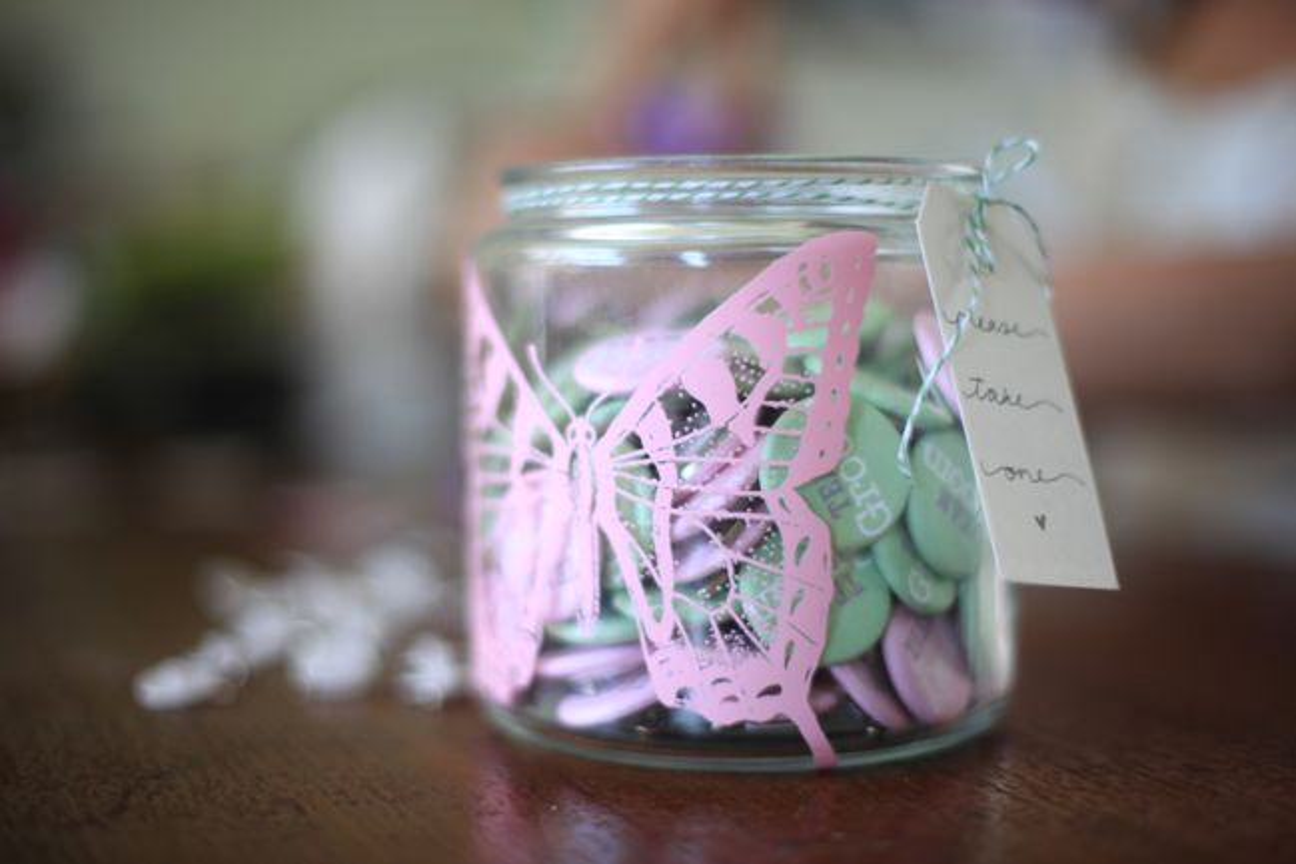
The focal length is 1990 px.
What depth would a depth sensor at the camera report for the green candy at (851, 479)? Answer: approx. 35 centimeters
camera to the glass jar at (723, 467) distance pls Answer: approx. 35 centimeters
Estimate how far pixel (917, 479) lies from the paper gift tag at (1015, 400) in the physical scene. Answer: approx. 2 centimeters
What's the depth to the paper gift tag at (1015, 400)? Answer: approx. 36 centimeters
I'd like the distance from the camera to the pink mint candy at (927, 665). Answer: approx. 36 centimeters
